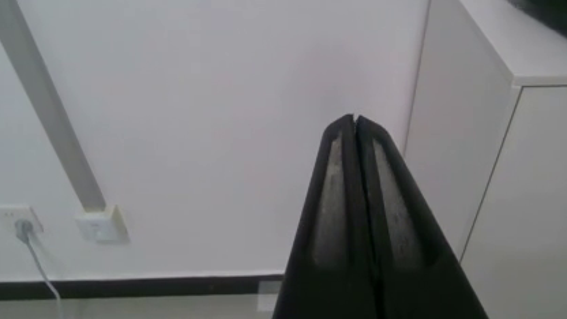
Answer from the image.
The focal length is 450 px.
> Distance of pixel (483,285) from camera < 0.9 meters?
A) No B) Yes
B)
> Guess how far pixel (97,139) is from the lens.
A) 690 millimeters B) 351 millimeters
A)
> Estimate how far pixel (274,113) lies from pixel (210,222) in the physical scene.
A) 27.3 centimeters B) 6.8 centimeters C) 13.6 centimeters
A)
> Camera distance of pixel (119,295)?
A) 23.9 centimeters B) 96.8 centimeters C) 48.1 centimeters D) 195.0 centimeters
B)
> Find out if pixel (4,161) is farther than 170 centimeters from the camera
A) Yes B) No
B)
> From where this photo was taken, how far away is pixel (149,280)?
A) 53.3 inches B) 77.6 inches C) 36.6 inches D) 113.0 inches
C)
